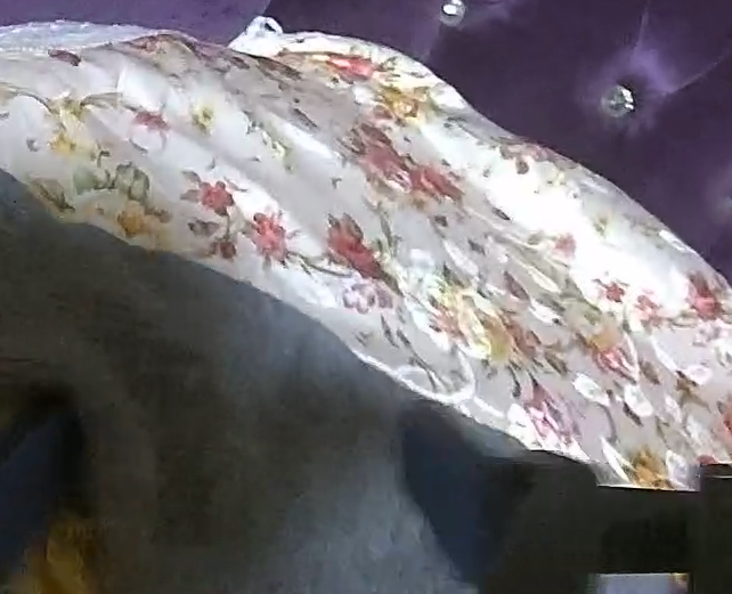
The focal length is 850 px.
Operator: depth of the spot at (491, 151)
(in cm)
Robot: 36.5 cm
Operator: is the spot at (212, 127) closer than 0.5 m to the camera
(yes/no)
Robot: yes
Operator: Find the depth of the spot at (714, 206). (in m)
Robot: 0.454 m
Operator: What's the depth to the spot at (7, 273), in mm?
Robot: 148 mm
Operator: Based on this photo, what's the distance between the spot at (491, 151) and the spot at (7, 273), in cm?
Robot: 25.6 cm
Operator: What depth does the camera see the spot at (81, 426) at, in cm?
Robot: 13.4 cm
